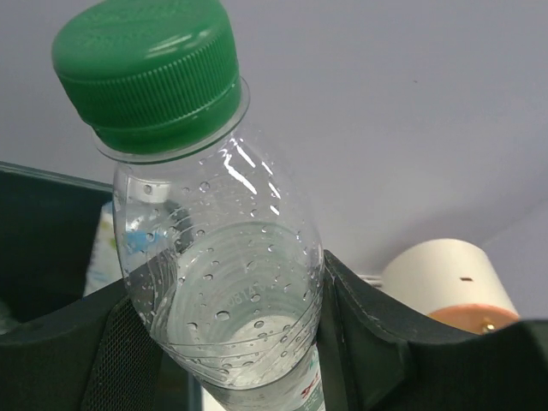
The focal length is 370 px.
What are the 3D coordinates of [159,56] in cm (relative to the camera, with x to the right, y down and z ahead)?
(-2.1, -2.7, 6.8)

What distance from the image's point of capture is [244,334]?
0.107m

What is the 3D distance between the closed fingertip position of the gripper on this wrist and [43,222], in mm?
281

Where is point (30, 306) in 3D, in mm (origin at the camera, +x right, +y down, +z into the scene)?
(-282, 117, 415)

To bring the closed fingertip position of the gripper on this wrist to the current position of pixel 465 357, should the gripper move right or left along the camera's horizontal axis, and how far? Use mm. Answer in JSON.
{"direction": "right", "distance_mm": 35}

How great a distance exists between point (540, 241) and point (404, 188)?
1.485 feet

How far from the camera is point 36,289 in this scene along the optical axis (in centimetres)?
40.0

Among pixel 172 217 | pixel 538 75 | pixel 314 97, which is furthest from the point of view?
pixel 538 75

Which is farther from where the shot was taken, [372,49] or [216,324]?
[372,49]

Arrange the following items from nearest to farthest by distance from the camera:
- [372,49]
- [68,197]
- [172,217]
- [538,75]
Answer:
[172,217] < [68,197] < [372,49] < [538,75]

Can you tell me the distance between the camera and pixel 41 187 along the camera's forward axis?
0.314 metres

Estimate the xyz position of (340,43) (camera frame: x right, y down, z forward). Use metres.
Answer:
(0.082, -0.201, 0.465)

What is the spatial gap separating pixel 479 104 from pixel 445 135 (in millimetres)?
68

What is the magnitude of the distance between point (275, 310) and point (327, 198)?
0.591 meters

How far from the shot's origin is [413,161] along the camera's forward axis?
2.195ft

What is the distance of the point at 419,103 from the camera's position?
0.569 metres

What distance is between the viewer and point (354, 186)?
68.2 cm

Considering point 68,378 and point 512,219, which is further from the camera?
point 512,219

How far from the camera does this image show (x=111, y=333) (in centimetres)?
8.0

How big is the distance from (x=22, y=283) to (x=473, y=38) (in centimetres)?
63.6

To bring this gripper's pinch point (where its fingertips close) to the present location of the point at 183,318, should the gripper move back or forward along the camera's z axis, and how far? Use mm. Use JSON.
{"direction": "back", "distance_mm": 48}

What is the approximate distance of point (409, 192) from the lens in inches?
29.16

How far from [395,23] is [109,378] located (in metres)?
0.501

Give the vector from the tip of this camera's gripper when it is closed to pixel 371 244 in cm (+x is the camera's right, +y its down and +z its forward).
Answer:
(23.6, 7.0, 71.3)

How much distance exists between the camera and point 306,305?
11.8 cm

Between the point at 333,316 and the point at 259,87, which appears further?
the point at 259,87

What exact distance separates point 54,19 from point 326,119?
356 mm
